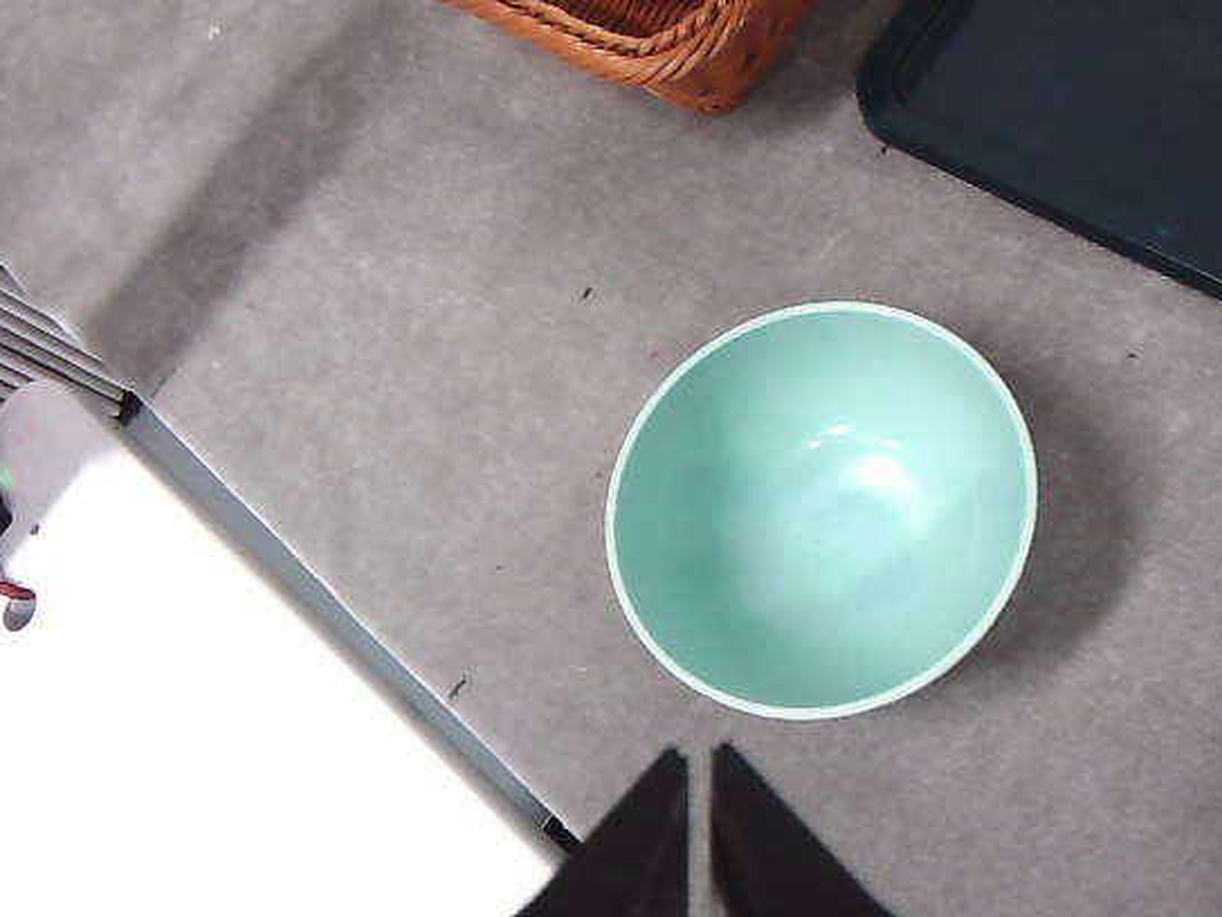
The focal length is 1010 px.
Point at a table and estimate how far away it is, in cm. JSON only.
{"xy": [409, 295], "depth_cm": 42.6}
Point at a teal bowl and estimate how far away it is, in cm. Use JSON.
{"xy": [823, 509], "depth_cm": 32.9}
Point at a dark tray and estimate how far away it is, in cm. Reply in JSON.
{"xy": [1171, 135], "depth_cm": 32.6}
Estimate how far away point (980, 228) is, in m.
0.34
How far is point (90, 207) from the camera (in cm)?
52.1
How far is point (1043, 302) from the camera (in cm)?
32.9
